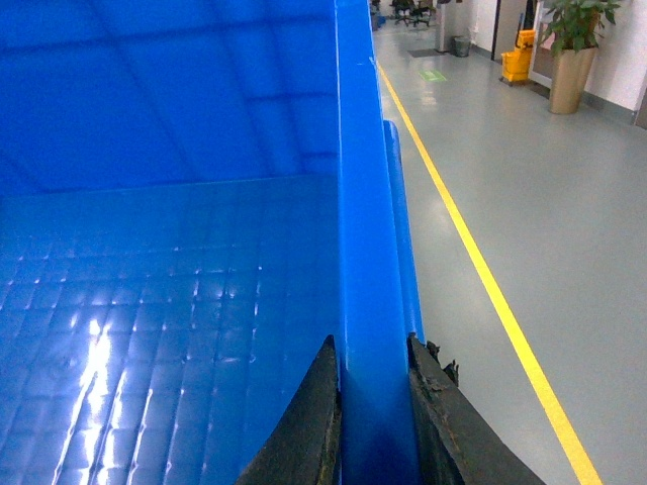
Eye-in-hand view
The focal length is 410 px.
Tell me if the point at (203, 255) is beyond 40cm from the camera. No.
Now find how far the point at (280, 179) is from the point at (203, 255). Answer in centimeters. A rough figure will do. 8cm.
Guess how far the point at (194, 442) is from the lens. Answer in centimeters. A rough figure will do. 23cm.
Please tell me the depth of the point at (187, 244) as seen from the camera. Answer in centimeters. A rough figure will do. 30cm.
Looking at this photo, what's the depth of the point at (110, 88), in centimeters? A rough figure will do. 25cm.
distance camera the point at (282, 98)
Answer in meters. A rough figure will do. 0.26m.
